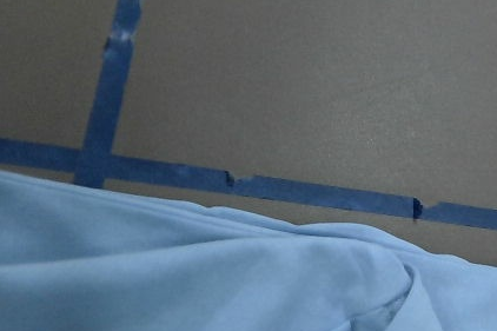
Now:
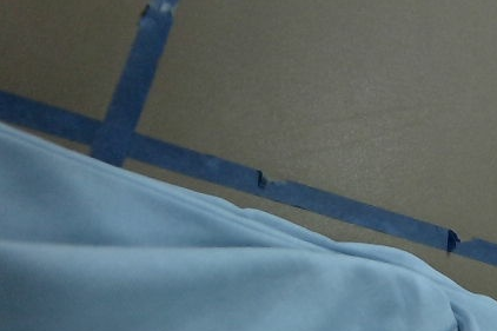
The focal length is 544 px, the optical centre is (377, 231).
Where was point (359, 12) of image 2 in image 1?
[309, 5]
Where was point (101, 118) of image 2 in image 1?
[80, 147]
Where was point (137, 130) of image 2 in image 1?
[112, 152]
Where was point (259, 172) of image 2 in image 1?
[227, 172]
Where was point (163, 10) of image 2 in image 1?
[123, 39]
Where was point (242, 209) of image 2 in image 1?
[208, 208]
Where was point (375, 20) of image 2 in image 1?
[325, 10]
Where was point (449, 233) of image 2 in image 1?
[414, 202]
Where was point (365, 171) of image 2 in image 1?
[327, 155]
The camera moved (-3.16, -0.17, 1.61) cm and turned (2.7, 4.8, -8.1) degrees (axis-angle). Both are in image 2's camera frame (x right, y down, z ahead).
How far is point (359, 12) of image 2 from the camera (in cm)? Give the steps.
In image 1: (309, 5)
Lens distortion: small
Corrected for the turn = (309, 5) rotated by (-2.7, -4.8, 8.1) degrees = (295, 22)
Shift in x = 295 - 359 = -64 px
Pixels from centre = 295 - 377 = -82 px
Depth = (focal length × move right - pixels from centre × move ahead) / shift = (544 × (-3.16) - (-82) × 1.61) / (-64) = (-1719.04 - (-132.02)) / (-64) = -1587.02 / (-64) = 24.8 cm
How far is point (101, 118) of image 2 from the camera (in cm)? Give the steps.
In image 1: (80, 147)
Lens distortion: small
Corrected for the turn = (80, 147) rotated by (-2.7, -4.8, 8.1) degrees = (35, 124)
Shift in x = 35 - 101 = -66 px
Pixels from centre = 35 - 377 = -342 px
Depth = (focal length × move right - pixels from centre × move ahead) / shift = (544 × (-3.16) - (-342) × 1.61) / (-66) = (-1719.04 - (-550.62)) / (-66) = -1168.42 / (-66) = 17.7 cm
